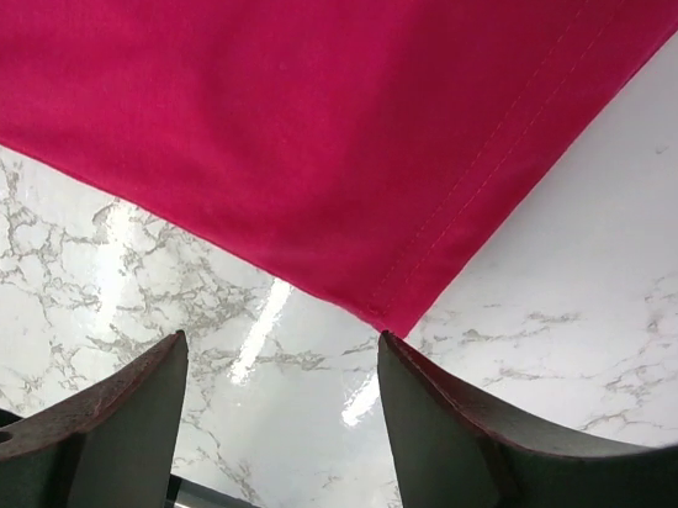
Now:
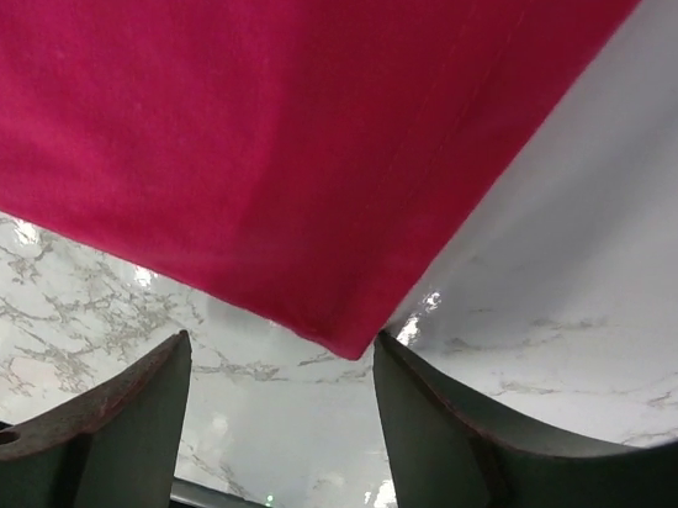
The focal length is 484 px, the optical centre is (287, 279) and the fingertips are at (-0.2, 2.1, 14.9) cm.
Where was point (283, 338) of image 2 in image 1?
[335, 328]
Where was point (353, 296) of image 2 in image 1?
[402, 289]
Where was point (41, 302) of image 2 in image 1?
[133, 293]
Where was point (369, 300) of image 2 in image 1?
[418, 290]
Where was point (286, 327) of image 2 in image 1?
[351, 313]
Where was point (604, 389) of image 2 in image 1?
[575, 374]
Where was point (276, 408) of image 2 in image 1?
[312, 398]
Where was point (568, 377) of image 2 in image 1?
[550, 364]
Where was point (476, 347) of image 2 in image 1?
[486, 337]
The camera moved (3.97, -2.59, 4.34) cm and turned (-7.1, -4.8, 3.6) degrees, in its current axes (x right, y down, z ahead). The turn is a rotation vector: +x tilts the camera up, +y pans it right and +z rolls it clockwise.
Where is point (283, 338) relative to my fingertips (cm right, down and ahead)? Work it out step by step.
Match in image 1: (335, 328)
Lens distortion: small
With the camera's turn undone = (335, 328) rotated by (7.1, 4.8, -3.6) degrees = (377, 264)
Shift in x = 377 − 283 = 94 px
Pixels from centre = 377 − 287 = 90 px
Depth = (focal length × move right − pixels from centre × move ahead) ÷ shift = (484 × 3.97 − 90 × 4.34) ÷ 94 = (1921.48 − 390.6) ÷ 94 = 1530.88 ÷ 94 = 16.3 cm
Right of the camera = (x − centre x) × depth ÷ focal length = (283 − 287) × 16.3 ÷ 484 = -0.1 cm
Down from the camera = (y − centre y) × depth ÷ focal length = (338 − 279) × 16.3 ÷ 484 = 2.0 cm
Offset = (right, down, depth) − fingertips = (-0.1, 2.0, 16.3) − (-0.2, 2.1, 14.9) = (0.1, -0.1, 1.4) cm
Between the fingers? maybe
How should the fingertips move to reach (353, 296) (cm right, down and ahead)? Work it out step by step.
Match in image 1: (402, 289)
Lens distortion: small
With the camera's turn undone = (402, 289) rotated by (7.1, 4.8, -3.6) degrees = (445, 220)
Shift in x = 445 − 353 = 92 px
Pixels from centre = 445 − 287 = 158 px
Depth = (focal length × move right − pixels from centre × move ahead) ÷ shift = (484 × 3.97 − 158 × 4.34) ÷ 92 = (1921.48 − 685.72) ÷ 92 = 1235.76 ÷ 92 = 13.4 cm
Right of the camera = (x − centre x) × depth ÷ focal length = (353 − 287) × 13.4 ÷ 484 = 1.8 cm
Down from the camera = (y − centre y) × depth ÷ focal length = (296 − 279) × 13.4 ÷ 484 = 0.5 cm
Offset = (right, down, depth) − fingertips = (1.8, 0.5, 13.4) − (-0.2, 2.1, 14.9) = (2.0, -1.6, -1.5) cm
Between the fingers? no
